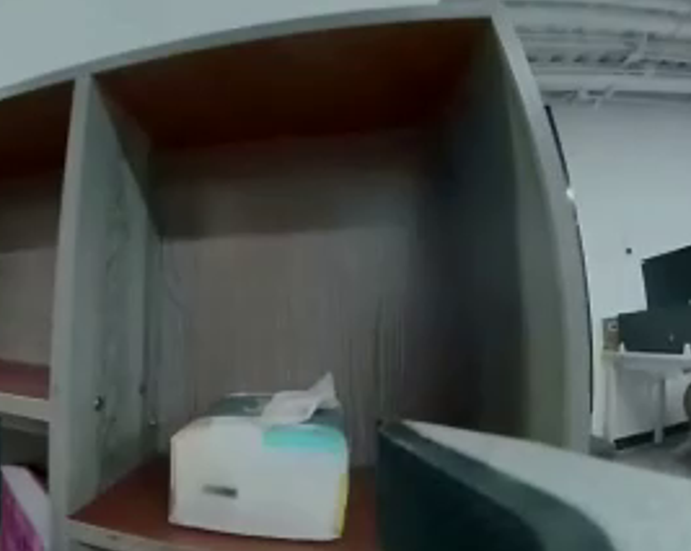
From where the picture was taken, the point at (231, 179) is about 33 centimeters away.
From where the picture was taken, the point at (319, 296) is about 32 centimeters away.
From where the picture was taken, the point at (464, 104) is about 28 centimeters away.
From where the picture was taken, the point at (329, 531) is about 18 centimeters away.
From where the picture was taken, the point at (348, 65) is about 25 centimeters away.
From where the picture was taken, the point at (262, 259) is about 32 centimeters away.
